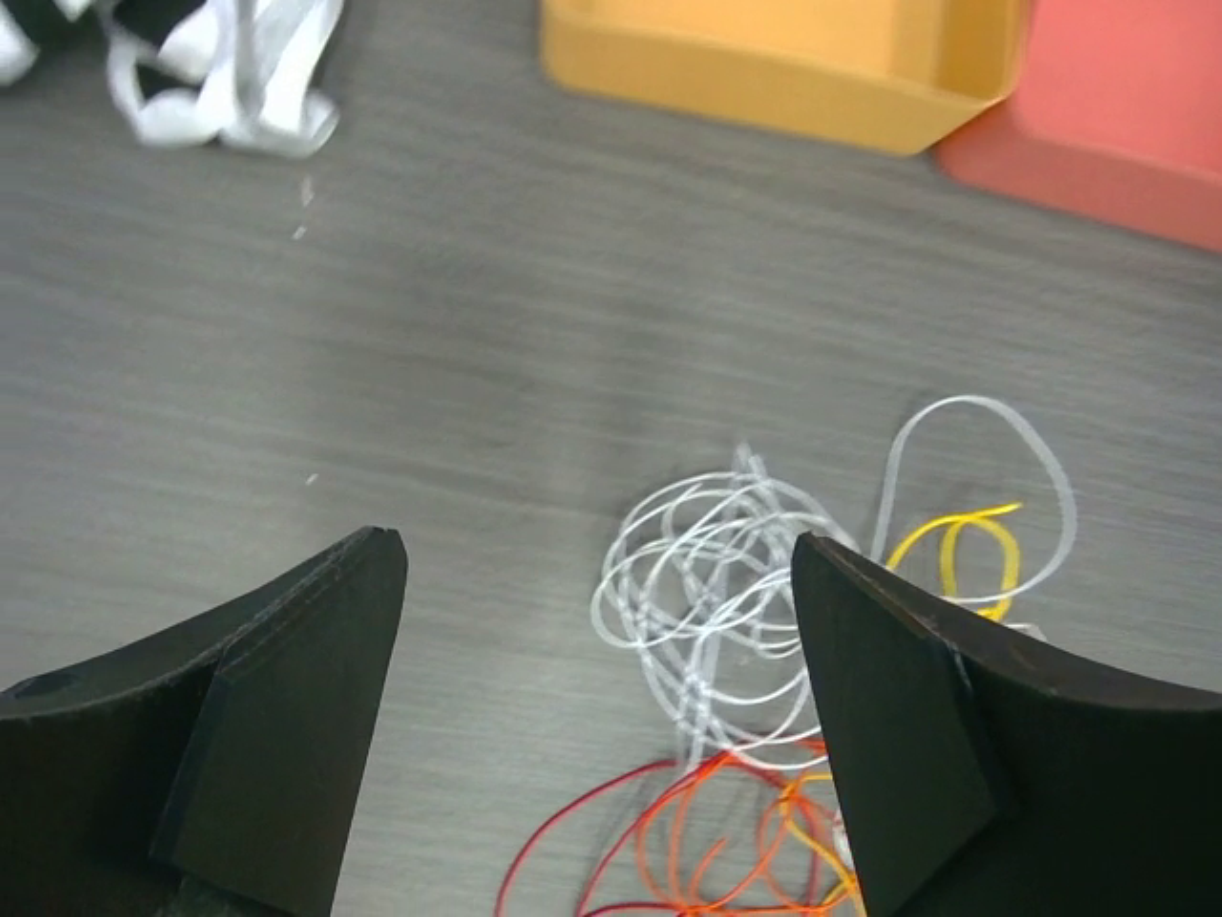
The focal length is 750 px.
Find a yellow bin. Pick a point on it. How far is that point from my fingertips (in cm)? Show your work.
Where the fingertips would meet: at (596, 554), depth ≈ 14.9 cm
Yellow bin: at (860, 48), depth ≈ 33.3 cm
Forward = object depth - fingertip depth = 33.3 - 14.9 = 18.4 cm
Right of the fingertips ≈ 11.4 cm
Down from the fingertips ≈ -20.4 cm
Total distance = √(forward² + right² + down²) = √(18.4² + 11.4² + (-20.4)²) = 29.7 cm
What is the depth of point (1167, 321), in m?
0.360
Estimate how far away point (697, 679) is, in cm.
33.4
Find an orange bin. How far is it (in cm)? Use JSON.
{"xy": [1138, 104], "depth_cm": 35.3}
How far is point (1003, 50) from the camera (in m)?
0.287
